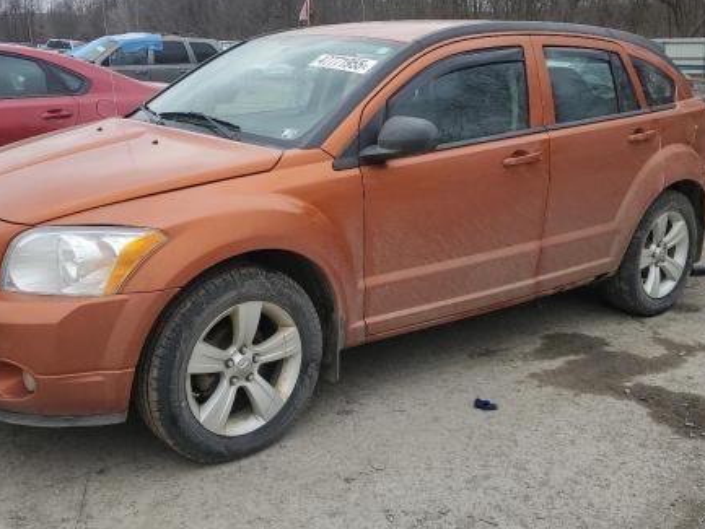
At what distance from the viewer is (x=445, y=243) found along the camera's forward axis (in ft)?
13.0

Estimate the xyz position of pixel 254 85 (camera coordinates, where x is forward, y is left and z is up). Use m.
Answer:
(4.19, 0.48, 0.87)

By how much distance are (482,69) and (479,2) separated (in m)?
50.3

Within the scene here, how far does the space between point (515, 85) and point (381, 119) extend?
0.93m

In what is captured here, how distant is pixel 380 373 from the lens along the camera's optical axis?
4293 millimetres

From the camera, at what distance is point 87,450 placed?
346cm

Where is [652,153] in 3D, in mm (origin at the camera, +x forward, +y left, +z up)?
(4919, -1671, 620)

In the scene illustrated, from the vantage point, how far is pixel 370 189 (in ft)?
12.0

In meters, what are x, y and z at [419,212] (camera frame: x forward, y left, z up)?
(3.85, -0.29, 0.23)

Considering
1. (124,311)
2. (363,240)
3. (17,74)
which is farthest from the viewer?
(17,74)

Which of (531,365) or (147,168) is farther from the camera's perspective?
(531,365)

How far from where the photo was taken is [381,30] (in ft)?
14.1

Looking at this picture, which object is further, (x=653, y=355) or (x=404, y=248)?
(x=653, y=355)

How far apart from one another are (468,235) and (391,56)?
90 centimetres

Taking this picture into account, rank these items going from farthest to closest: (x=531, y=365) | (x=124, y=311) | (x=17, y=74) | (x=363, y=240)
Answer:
1. (x=17, y=74)
2. (x=531, y=365)
3. (x=363, y=240)
4. (x=124, y=311)

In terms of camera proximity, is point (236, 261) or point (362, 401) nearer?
point (236, 261)

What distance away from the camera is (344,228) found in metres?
3.59

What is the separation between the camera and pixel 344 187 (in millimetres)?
3570

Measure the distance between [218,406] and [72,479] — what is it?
613 millimetres

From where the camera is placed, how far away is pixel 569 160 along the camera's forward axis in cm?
443

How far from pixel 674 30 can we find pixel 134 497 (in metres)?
40.9

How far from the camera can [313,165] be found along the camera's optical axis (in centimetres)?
352

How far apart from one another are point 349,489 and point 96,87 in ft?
16.5
